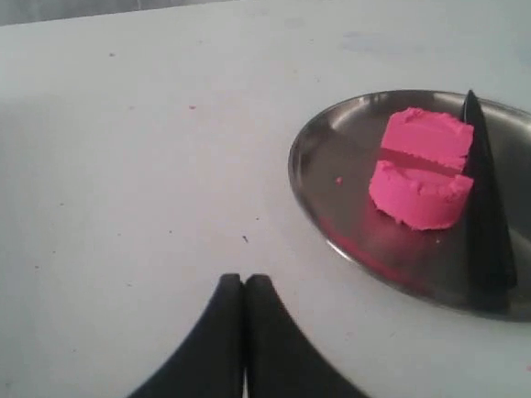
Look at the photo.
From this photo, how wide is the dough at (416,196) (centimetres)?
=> I'd put it at 4.3 cm.
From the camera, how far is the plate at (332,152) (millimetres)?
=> It's 392 mm away.
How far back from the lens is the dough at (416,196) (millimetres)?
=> Roughly 314 mm from the viewpoint.
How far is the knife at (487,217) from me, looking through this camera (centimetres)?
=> 33.6 cm or so.
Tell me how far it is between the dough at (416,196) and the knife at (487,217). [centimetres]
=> That's roughly 6.6 cm.
